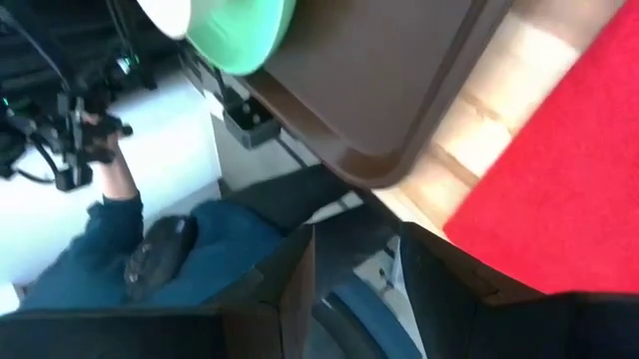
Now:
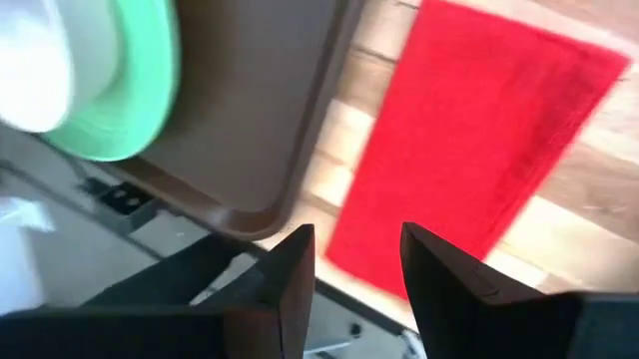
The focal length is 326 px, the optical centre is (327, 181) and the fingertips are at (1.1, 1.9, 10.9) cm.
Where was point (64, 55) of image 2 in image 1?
out of view
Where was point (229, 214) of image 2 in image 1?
[343, 151]
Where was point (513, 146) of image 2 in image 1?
out of view
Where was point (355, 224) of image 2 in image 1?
[494, 202]
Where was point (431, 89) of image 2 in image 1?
out of view
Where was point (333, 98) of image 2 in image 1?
[509, 14]
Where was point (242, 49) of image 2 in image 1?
out of view
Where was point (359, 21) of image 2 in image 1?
out of view
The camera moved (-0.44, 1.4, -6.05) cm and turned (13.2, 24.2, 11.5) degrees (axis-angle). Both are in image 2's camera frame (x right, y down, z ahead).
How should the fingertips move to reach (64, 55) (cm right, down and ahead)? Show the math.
Match in image 1: out of view, so can't triangulate
Estimated depth ≈ 21.6 cm
Right of the camera ≈ -17.8 cm
Down from the camera ≈ -8.5 cm
Offset = (right, down, depth) - fingertips = (-17.8, -8.5, 21.6) - (1.1, 1.9, 10.9) = (-18.9, -10.4, 10.7) cm
Between the fingers? no
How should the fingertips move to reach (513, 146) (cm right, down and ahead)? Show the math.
Match in image 1: out of view, so can't triangulate
Estimated depth ≈ 21.1 cm
Right of the camera ≈ 12.2 cm
Down from the camera ≈ -2.3 cm
Offset = (right, down, depth) - fingertips = (12.2, -2.3, 21.1) - (1.1, 1.9, 10.9) = (11.1, -4.2, 10.2) cm
Between the fingers? no
